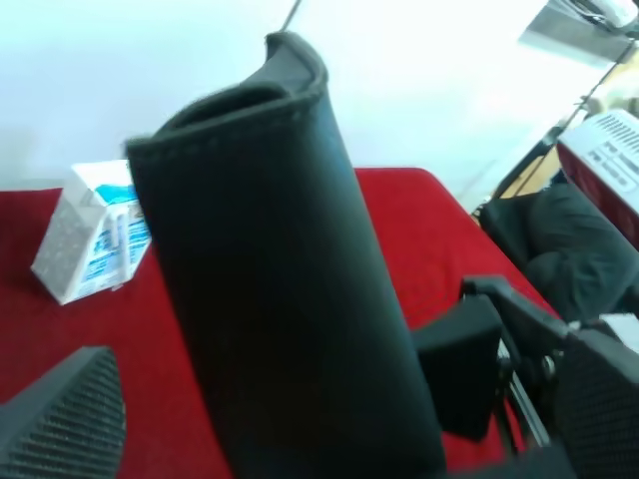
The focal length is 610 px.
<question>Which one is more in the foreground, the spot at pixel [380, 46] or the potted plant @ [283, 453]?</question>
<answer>Not in frame</answer>
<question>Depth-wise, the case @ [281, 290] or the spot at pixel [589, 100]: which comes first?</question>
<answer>The case @ [281, 290]</answer>
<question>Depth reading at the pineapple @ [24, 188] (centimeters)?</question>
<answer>Not in frame</answer>
